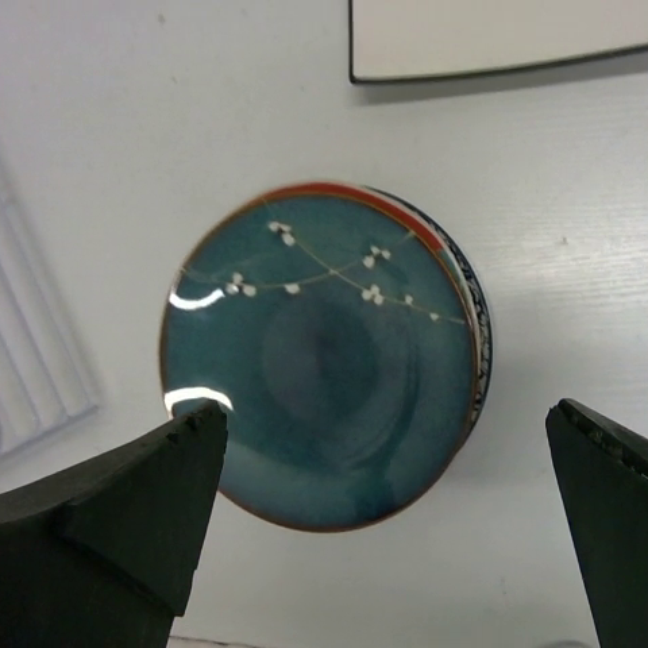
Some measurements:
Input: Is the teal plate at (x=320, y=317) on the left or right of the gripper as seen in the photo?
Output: Hmm, left.
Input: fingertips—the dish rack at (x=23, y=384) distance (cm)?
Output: The gap is 43.4 centimetres.
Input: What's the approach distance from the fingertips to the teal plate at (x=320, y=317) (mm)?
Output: It's 153 millimetres.
